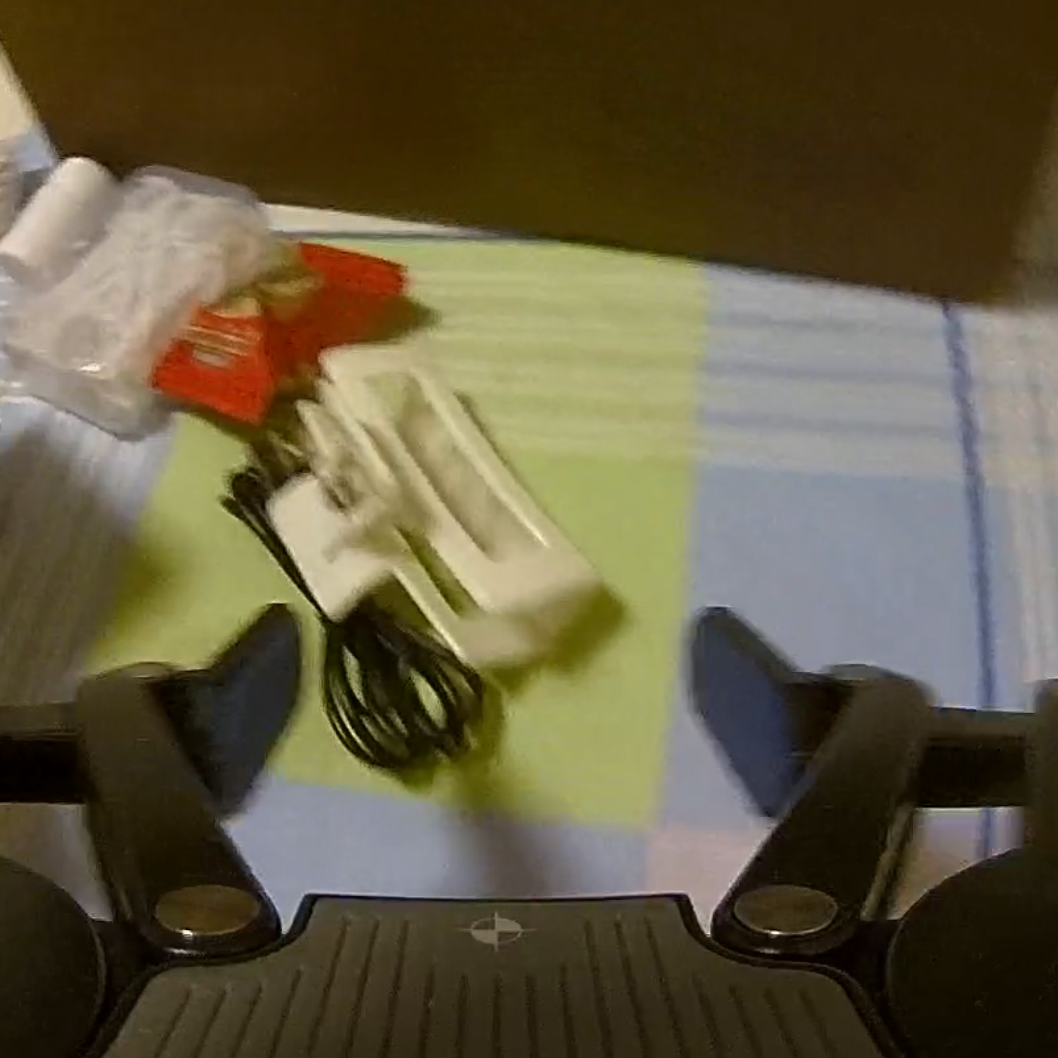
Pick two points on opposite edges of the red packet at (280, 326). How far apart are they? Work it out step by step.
Actual size ≈ 7.0 cm
Endpoints: (181, 402), (373, 256)
Apparent size = sqrt((373 - 181)^2 + (402 - 256)^2) = 241 px
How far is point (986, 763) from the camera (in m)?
0.076
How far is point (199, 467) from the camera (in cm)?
27.3
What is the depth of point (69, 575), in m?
0.256
